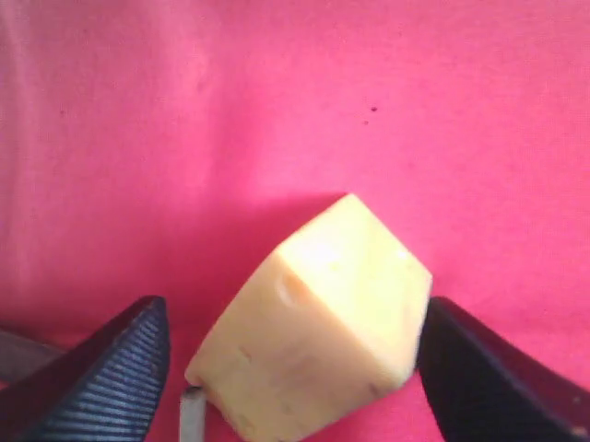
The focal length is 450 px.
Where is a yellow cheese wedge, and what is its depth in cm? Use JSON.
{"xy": [314, 340], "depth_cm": 8.7}
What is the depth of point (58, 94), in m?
0.13
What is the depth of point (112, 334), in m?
0.09
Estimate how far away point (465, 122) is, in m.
0.12
